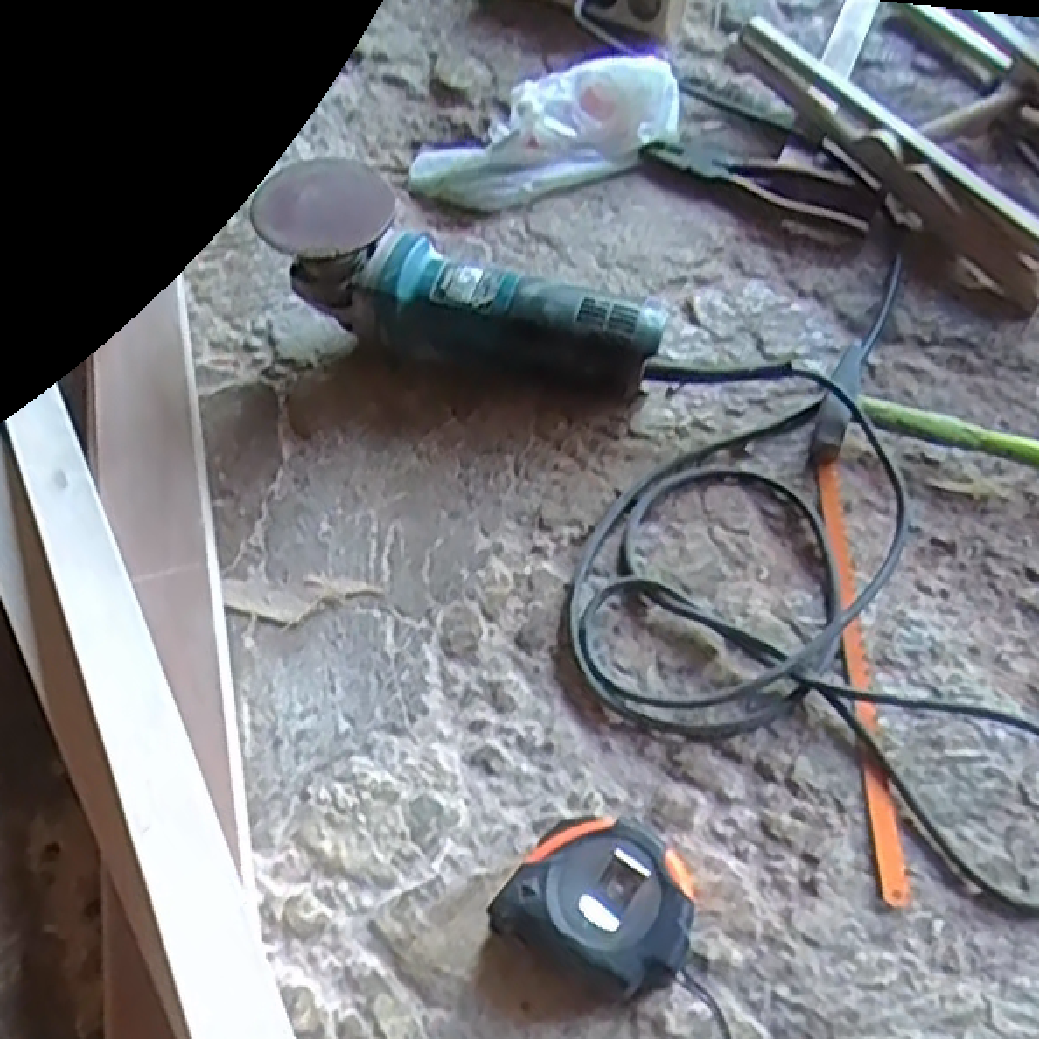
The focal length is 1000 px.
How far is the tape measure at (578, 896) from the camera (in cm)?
47.8
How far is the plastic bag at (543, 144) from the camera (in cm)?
81.4
